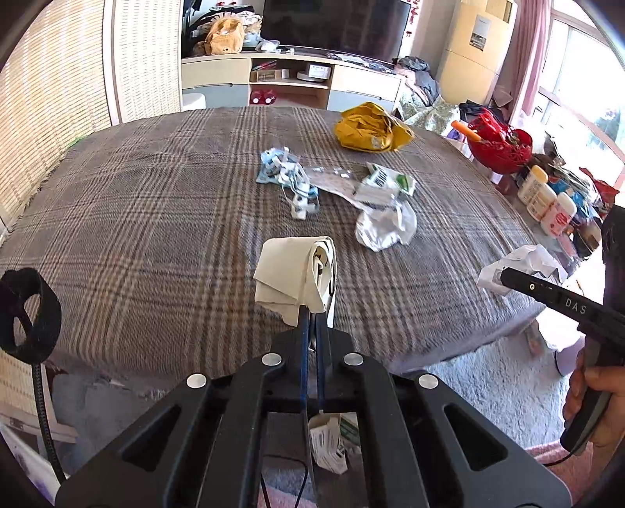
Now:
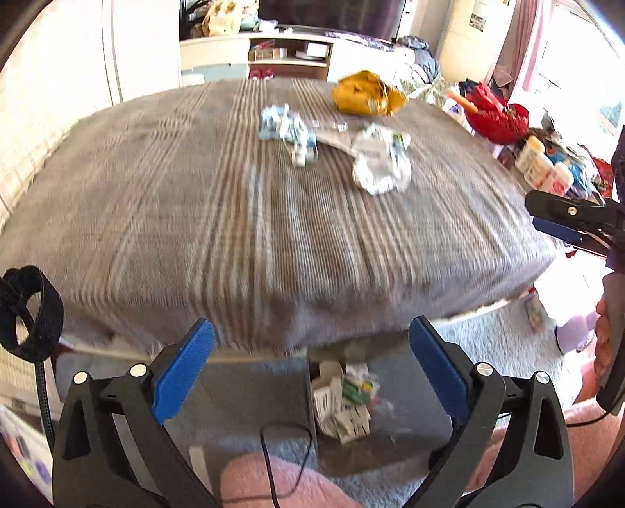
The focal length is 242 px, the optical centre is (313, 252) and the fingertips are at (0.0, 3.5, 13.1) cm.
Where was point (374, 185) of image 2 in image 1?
[377, 242]
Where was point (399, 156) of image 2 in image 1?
[404, 208]
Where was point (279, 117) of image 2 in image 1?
[278, 159]
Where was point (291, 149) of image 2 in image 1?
[291, 199]
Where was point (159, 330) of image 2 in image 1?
[159, 384]
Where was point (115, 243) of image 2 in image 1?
[110, 298]
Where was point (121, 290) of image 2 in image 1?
[119, 352]
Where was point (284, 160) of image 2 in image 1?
[284, 211]
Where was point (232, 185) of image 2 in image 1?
[228, 241]
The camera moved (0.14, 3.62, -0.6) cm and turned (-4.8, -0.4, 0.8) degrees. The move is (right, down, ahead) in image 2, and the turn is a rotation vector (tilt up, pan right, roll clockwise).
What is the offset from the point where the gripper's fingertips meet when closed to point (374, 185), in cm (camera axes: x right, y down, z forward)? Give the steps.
Same point in image 1: (377, 242)
Lens distortion: too large to triangulate
Estimated depth ≈ 22.7 cm
Right of the camera ≈ 6.0 cm
Down from the camera ≈ -6.6 cm
From the fingertips = (right, down, depth) − fingertips = (6.0, -6.6, 22.7) − (0.0, 3.5, 13.1) = (6.0, -10.1, 9.6) cm
Between the fingers? no
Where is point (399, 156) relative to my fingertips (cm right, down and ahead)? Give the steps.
Same point in image 1: (404, 208)
Lens distortion: too large to triangulate
Estimated depth ≈ 23.6 cm
Right of the camera ≈ 9.4 cm
Down from the camera ≈ -10.4 cm
From the fingertips = (right, down, depth) − fingertips = (9.4, -10.4, 23.6) − (0.0, 3.5, 13.1) = (9.4, -13.9, 10.5) cm
Between the fingers? no
